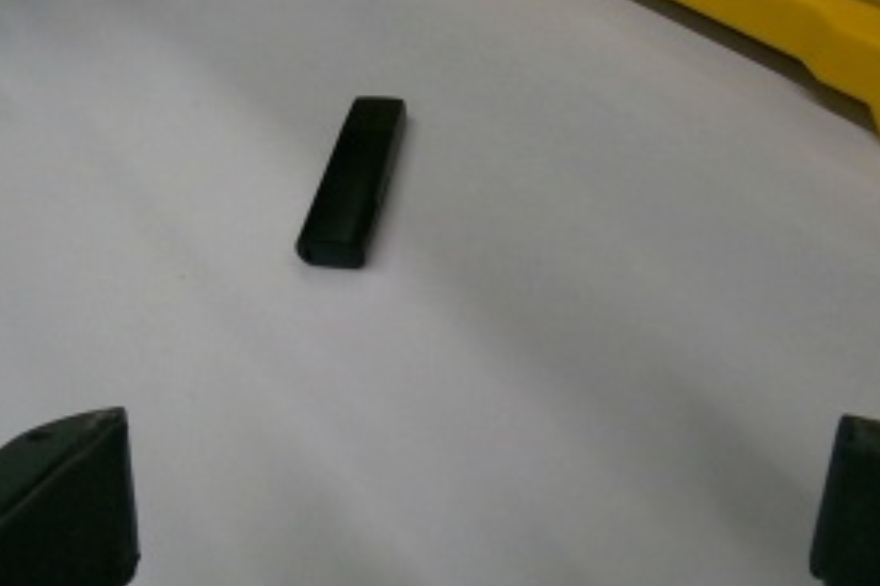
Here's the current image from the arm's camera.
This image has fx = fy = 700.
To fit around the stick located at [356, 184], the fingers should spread 0.019 metres.
